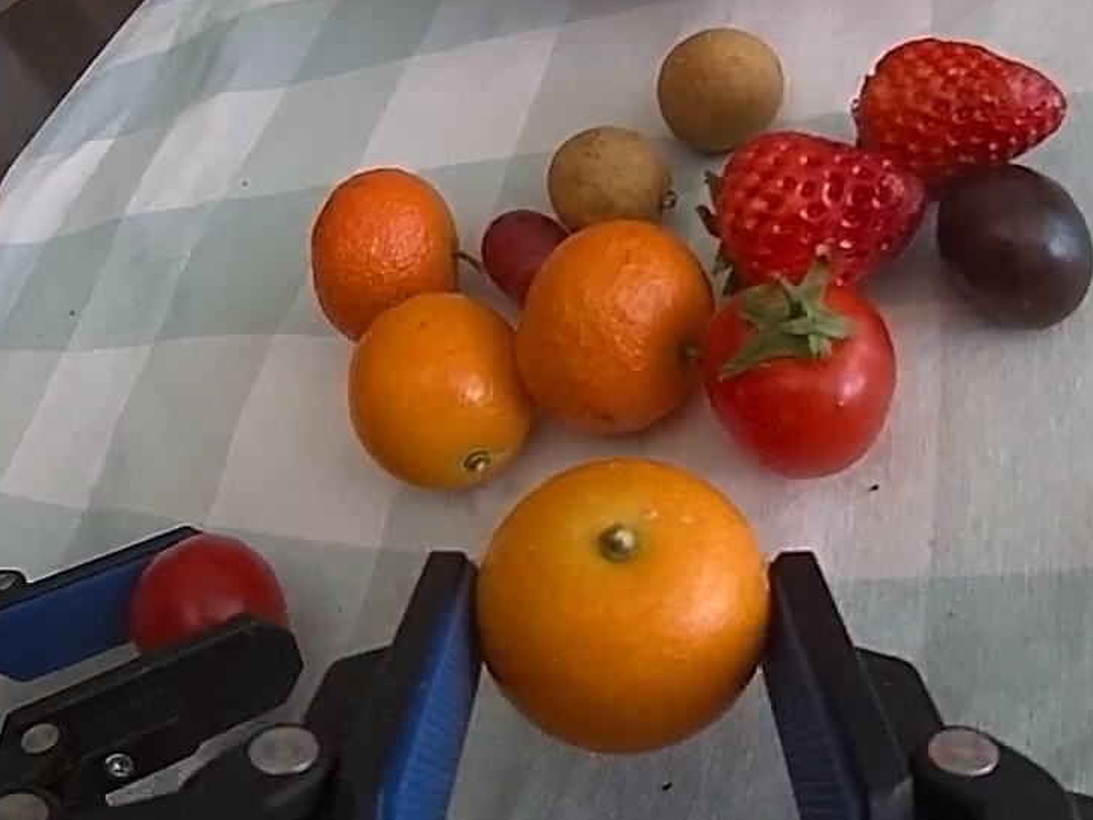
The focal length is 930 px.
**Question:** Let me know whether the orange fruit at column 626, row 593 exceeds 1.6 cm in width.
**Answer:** yep

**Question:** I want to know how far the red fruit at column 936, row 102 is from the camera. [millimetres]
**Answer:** 154 mm

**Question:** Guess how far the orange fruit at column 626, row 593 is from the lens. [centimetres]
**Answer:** 10.1 cm

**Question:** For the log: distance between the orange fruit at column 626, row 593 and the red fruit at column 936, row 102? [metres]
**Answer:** 0.104 m

